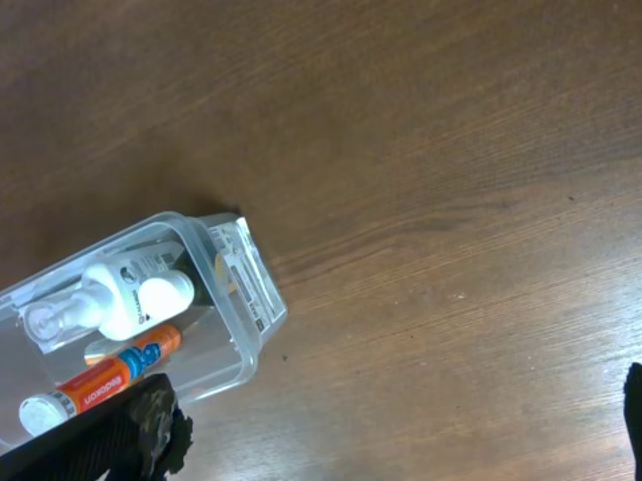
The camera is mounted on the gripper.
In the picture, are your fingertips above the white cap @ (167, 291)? no
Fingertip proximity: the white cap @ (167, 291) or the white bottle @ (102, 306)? white cap
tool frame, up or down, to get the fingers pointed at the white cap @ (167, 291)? down
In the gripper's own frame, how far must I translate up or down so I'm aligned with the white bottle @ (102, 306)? down by 97 mm
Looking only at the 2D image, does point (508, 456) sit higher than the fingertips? no
